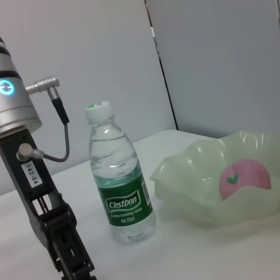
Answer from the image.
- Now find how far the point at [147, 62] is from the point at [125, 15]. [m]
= 0.117
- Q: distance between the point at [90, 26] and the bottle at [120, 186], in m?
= 0.499
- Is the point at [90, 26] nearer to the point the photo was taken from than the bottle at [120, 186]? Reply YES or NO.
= NO
